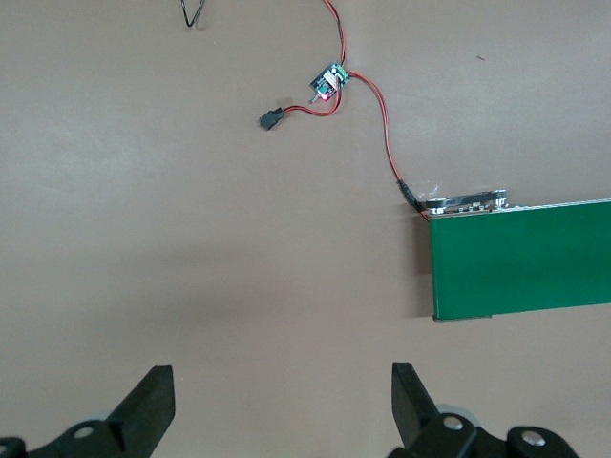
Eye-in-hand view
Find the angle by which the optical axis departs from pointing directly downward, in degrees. 9
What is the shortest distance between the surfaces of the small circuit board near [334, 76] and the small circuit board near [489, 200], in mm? 202
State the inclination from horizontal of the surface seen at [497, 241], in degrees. 2
